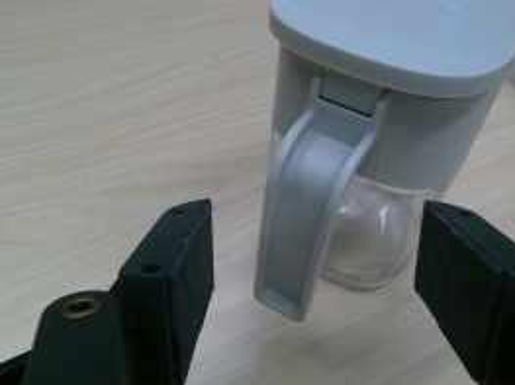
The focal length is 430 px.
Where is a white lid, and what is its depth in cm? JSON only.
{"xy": [429, 47], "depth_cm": 11.1}
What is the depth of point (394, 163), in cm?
13.3
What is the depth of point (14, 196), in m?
0.215
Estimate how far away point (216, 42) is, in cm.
33.3
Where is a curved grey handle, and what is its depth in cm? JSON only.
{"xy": [322, 151], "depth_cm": 12.4}
